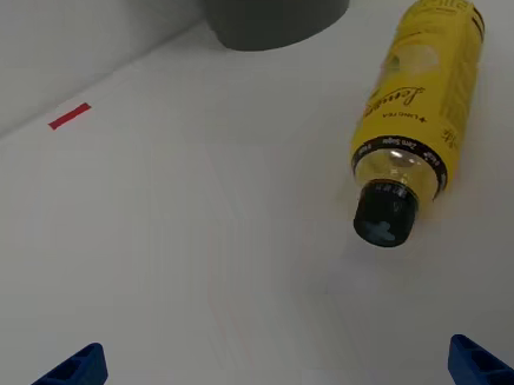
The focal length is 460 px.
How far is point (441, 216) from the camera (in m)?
0.272
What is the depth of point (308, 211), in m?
0.306
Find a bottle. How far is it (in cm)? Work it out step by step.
Location: (412, 133)
Endpoints: (365, 107), (464, 131)
Span in the image = √((464 − 365)² + (131 − 107)²) = 102 px
Physical span ≈ 5.8 cm
Distance from the camera = focal length × physical span ÷ span in the image = 460 × 5.8 ÷ 102 = 26.2 cm
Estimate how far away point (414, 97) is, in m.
0.260
